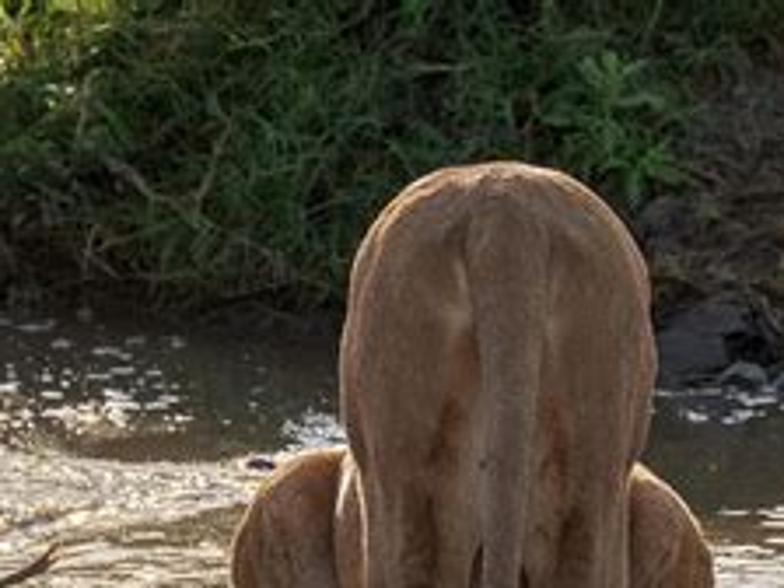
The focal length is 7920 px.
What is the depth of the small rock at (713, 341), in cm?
2343.7
